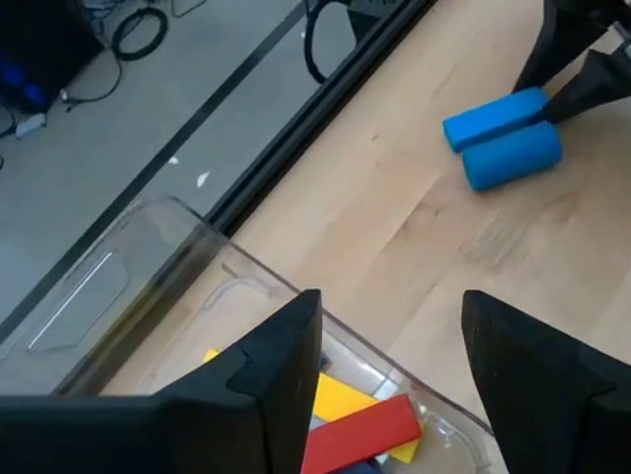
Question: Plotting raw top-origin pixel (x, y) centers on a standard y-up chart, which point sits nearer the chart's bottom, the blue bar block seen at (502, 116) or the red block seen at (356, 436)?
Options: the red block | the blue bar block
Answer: the blue bar block

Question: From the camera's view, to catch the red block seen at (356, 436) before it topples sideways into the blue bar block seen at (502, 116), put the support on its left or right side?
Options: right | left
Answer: right

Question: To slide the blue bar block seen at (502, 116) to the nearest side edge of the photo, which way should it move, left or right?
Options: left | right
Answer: right

